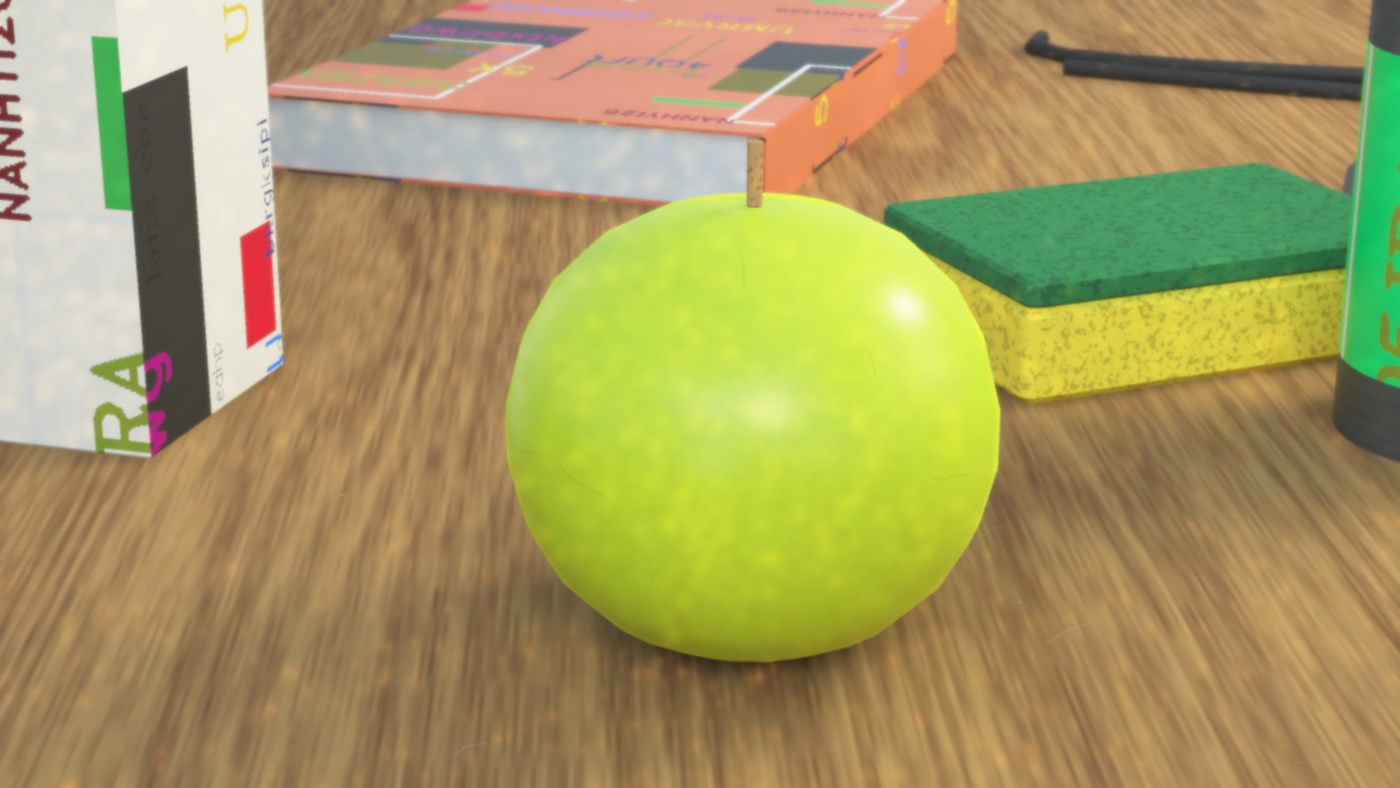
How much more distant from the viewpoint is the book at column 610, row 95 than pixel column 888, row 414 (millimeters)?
323 mm
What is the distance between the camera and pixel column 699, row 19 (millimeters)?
780 mm
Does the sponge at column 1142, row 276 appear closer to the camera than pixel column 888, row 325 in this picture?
no
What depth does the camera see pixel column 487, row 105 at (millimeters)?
662 mm
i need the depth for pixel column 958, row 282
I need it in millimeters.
517 mm
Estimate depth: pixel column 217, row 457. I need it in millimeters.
471 mm
